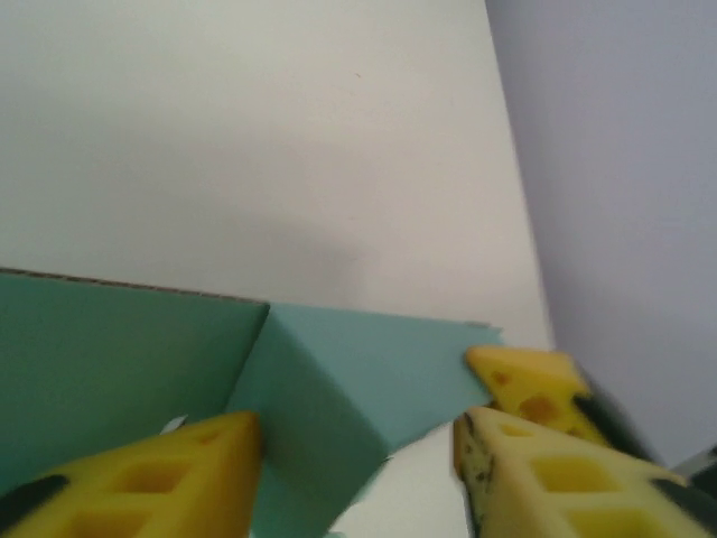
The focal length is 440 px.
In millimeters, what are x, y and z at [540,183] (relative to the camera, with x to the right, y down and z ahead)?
(271, -125, 638)

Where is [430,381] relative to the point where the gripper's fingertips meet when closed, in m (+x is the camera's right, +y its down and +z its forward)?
(0.020, -0.002, 0.033)

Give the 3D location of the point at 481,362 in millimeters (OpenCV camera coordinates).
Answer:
(47, 35, 164)

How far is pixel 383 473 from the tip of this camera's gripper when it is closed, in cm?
26.4

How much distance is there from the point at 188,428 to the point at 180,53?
9.42 inches

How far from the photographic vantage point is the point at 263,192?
28.2 centimetres

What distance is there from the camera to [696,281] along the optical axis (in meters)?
0.523

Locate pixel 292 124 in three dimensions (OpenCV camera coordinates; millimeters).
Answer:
(-43, -101, 308)

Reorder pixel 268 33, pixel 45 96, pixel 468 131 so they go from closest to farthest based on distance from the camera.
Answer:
pixel 45 96, pixel 268 33, pixel 468 131

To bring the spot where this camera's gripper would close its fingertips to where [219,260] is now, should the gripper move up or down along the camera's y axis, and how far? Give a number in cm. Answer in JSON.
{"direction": "up", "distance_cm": 3.9}

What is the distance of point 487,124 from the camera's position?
0.550 m

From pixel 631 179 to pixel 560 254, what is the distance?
131 mm

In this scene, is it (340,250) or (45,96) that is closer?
(45,96)

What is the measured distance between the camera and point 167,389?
0.088 metres

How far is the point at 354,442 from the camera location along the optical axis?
0.285ft

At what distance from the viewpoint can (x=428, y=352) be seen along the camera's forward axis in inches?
5.72

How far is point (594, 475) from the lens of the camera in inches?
2.70

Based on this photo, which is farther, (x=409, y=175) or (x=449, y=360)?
(x=409, y=175)

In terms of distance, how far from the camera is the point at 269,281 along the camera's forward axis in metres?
0.276

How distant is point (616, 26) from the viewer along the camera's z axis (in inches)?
21.70

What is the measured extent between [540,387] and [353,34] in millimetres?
334

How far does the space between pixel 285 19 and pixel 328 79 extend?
0.051 metres

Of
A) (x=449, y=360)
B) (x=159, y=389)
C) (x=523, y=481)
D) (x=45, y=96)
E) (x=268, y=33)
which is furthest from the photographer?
(x=268, y=33)

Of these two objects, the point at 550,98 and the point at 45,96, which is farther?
the point at 550,98

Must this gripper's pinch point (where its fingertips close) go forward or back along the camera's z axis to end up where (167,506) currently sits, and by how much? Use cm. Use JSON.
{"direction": "back", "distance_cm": 3.5}

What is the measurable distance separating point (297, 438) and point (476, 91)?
0.537 metres

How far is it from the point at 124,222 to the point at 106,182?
2.1cm
